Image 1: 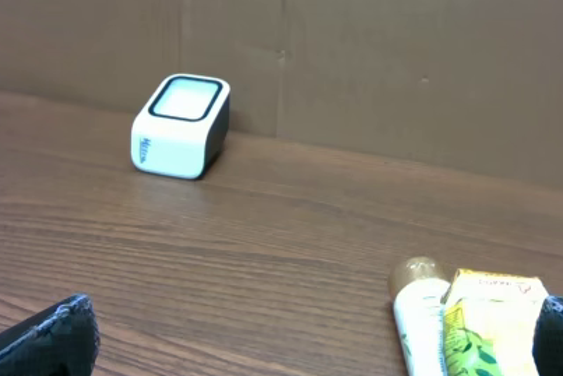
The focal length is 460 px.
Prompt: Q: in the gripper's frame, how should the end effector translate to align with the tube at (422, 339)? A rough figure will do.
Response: right: 7 cm, down: 16 cm

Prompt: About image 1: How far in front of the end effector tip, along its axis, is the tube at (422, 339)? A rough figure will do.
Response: 14 cm

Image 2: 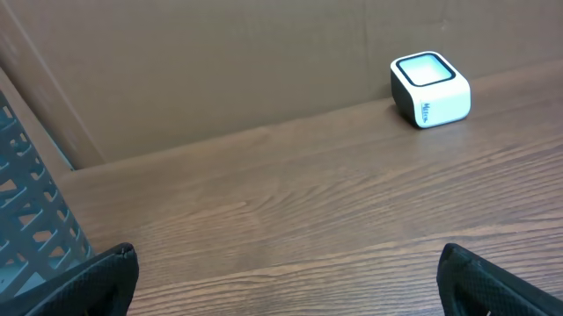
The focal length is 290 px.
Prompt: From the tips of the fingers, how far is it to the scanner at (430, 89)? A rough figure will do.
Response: 43 cm

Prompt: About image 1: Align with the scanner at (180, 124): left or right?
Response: left

